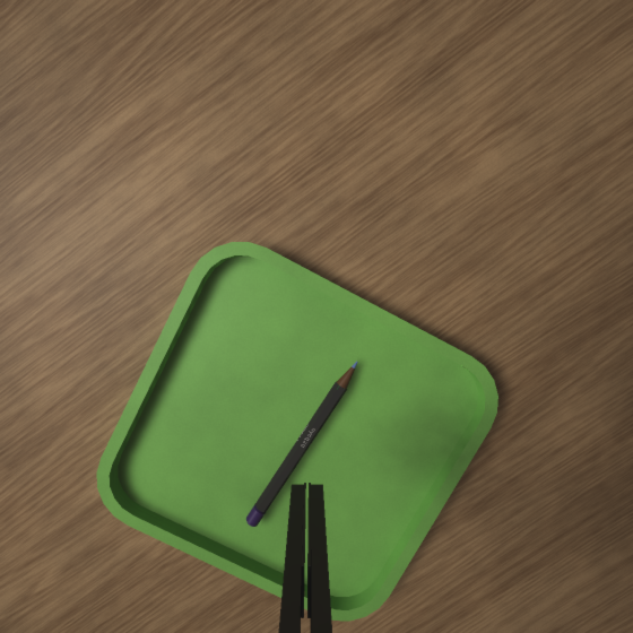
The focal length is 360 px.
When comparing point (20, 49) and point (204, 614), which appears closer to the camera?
point (20, 49)

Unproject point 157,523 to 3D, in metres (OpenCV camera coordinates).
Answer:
(-0.084, 0.110, 0.189)

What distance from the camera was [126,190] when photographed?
0.179m

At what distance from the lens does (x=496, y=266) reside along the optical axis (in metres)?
0.183

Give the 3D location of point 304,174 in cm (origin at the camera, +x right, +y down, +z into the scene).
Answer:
(-0.6, -7.1, 17.8)

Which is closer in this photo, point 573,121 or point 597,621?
point 573,121

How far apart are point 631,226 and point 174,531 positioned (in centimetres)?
28.5

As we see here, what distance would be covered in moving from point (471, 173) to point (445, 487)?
161 mm

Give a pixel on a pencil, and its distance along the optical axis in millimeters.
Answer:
[300,448], 184 millimeters

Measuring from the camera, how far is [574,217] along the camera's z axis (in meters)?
0.181

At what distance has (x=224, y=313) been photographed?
7.20 inches

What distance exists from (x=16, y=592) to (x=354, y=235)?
277mm

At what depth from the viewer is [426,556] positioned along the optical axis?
0.201 metres

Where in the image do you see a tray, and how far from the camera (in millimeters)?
(257,402), 188 millimeters

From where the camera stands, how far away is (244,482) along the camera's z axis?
19.3 cm

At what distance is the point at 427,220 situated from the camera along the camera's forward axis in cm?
18.1

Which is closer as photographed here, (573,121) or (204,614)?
(573,121)

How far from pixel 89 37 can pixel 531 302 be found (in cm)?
25.5

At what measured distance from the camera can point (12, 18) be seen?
170 mm
